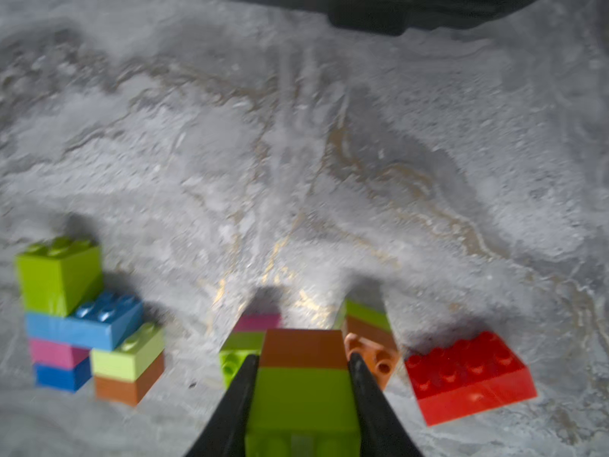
Operator: What is the distance between the spot at pixel (x=280, y=440) and the red brick at (x=469, y=376), measured point to point (mm)?
Robot: Roughly 140 mm in a straight line.
Operator: What is the depth separation between the spot at pixel (x=280, y=440) and the spot at pixel (x=77, y=55), the farther of the two (mm)?
Robot: My estimate is 96 mm.
Operator: Between the spot at pixel (x=327, y=384) and the red brick at (x=469, y=376), which is at greater depth?
Robot: The red brick at (x=469, y=376) sits farther back.
Operator: how far apart the spot at pixel (x=77, y=55) and the spot at pixel (x=408, y=416)
(Unit: mm)
Robot: roughly 330 mm
Operator: Of the spot at pixel (x=607, y=236) and the spot at pixel (x=346, y=408), which lies nearer to the camera?
Robot: The spot at pixel (x=346, y=408) is in front.
